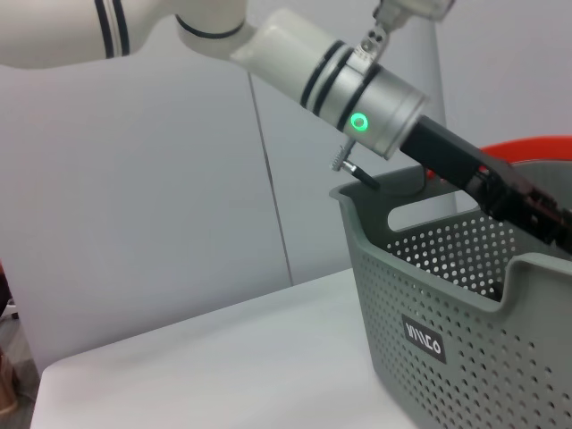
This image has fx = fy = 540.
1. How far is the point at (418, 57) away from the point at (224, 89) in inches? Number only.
12.7
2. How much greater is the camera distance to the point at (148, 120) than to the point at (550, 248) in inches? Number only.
7.5
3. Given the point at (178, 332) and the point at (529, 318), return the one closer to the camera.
point at (529, 318)
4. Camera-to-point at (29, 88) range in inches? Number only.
28.7
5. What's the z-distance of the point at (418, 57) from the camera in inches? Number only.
34.7
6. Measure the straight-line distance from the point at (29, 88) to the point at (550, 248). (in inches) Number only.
26.6
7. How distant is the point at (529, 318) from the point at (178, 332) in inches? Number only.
23.2
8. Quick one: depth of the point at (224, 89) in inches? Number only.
31.8
